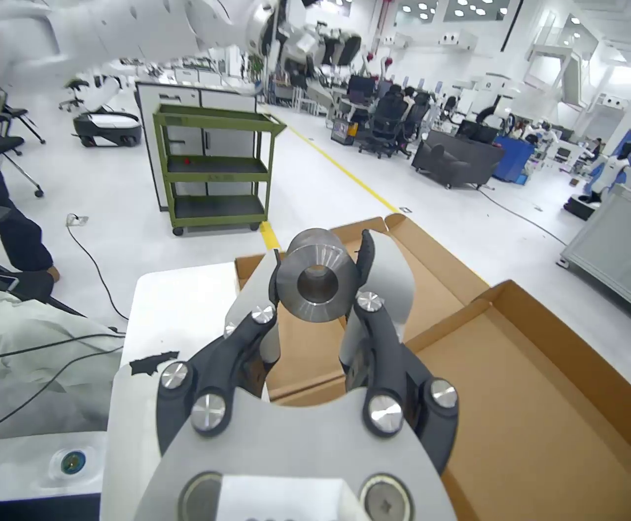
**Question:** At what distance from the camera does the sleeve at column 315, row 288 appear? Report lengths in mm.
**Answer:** 112 mm

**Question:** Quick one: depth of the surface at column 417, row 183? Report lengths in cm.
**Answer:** 286.5 cm

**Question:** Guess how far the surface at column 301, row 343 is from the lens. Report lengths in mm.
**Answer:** 472 mm

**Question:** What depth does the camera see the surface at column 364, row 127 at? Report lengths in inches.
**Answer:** 140.2 in

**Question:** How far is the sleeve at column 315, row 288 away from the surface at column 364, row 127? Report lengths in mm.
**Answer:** 4025 mm

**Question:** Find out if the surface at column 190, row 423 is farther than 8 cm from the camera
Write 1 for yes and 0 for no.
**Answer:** 0

